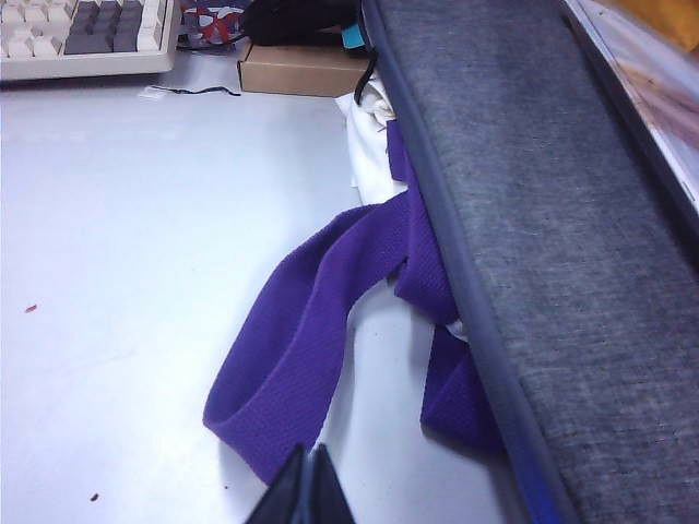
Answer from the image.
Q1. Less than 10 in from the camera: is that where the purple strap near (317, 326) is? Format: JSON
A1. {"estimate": true}

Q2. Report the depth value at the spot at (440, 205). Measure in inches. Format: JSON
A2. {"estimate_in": 8.5}

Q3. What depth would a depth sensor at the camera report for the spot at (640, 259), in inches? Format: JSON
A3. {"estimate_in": 7.6}

